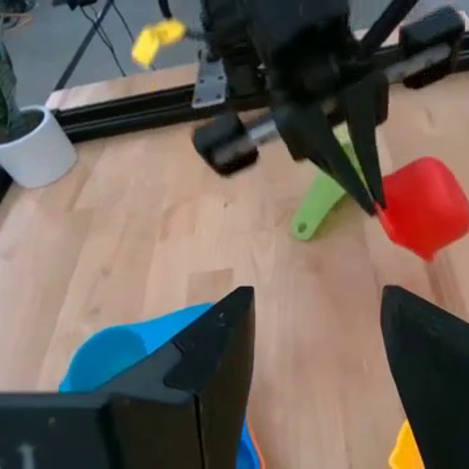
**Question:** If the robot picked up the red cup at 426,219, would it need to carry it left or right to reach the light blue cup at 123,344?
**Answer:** left

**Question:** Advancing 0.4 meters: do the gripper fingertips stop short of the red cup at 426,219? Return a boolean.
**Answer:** false

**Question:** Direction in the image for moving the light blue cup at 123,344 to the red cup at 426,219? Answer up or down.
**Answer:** up

